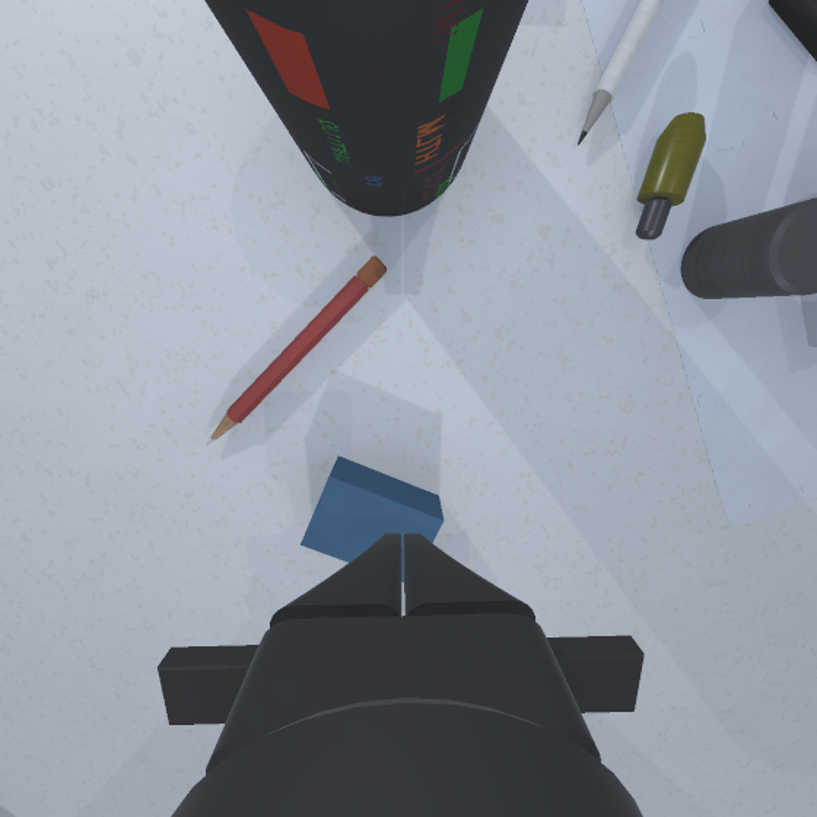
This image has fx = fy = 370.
gripper to the cylinder @ 756,256 move?? left right up down fwd back
No need to be exact.
0.12 metres right / 0.10 metres up / 0.01 metres forward
to reach the pencil @ 301,345 do the jaws go right?
no
What's the z-distance of the pencil @ 301,345 from the camera? No need to be exact.
about 0.16 metres
